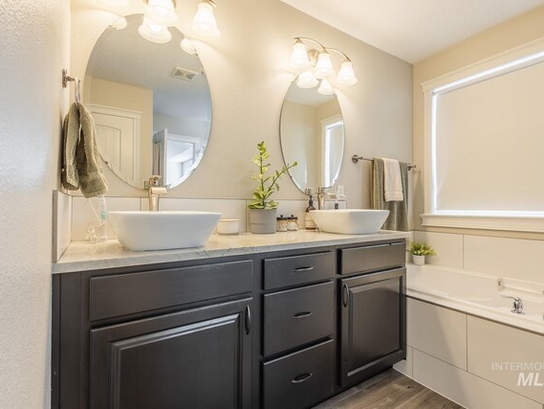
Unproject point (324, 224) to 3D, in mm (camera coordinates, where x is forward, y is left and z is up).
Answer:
(1829, -338, -128)

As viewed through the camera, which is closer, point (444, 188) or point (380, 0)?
point (380, 0)

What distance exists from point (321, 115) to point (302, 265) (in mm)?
1321

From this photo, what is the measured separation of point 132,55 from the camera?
1.54 m

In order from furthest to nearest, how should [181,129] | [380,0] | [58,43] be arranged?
[380,0] → [181,129] → [58,43]

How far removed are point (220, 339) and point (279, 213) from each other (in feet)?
3.33

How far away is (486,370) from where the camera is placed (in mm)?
1523

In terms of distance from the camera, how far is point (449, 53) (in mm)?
2563

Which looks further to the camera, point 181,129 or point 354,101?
point 354,101

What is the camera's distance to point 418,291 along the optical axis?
6.21 ft

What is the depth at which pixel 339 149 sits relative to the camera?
233cm

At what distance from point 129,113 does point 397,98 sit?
235 cm

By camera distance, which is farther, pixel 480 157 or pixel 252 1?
pixel 480 157

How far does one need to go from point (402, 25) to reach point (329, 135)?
1.04 metres

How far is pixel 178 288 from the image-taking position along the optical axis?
3.53 ft

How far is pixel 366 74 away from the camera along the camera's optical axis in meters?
2.51

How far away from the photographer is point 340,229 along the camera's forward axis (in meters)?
1.74

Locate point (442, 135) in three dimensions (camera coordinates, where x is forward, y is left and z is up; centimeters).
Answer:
(266, -160, 65)

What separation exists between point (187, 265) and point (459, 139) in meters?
2.58

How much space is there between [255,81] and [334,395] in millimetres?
1939

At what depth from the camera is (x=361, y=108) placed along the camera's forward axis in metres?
2.47

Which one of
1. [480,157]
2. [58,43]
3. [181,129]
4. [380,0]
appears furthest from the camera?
[480,157]

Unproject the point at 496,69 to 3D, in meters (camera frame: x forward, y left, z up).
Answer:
(2.28, -1.82, 1.09)
